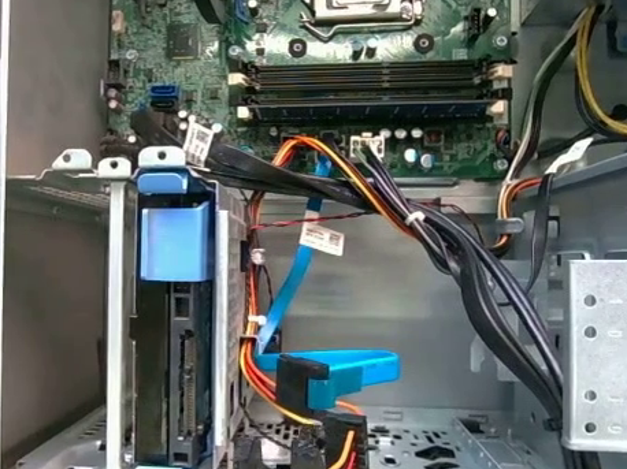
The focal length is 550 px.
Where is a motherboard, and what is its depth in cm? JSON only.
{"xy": [355, 32], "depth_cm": 32.6}
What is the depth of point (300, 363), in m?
0.21
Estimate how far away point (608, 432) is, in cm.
16.9
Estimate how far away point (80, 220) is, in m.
0.32
